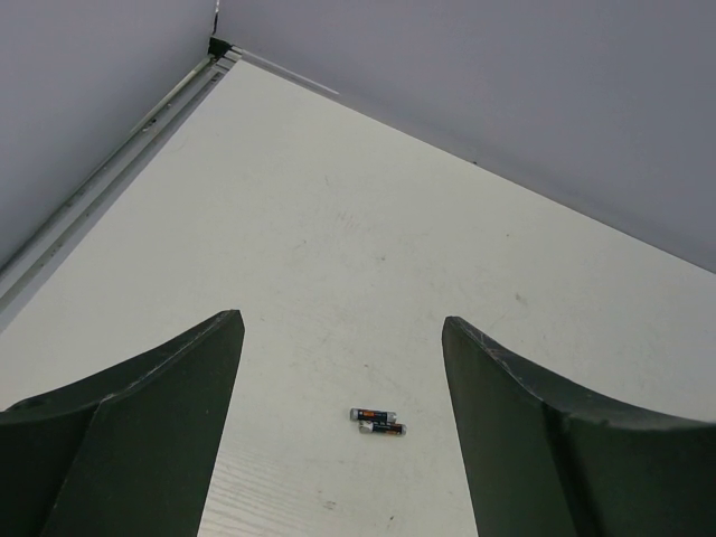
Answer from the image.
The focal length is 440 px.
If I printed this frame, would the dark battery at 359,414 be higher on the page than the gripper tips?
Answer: No.
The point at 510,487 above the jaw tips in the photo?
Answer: No.
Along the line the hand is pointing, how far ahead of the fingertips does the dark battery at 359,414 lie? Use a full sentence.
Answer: Along the gripper's pointing direction, the dark battery at 359,414 lies ahead of the fingertips by 6.9 centimeters.
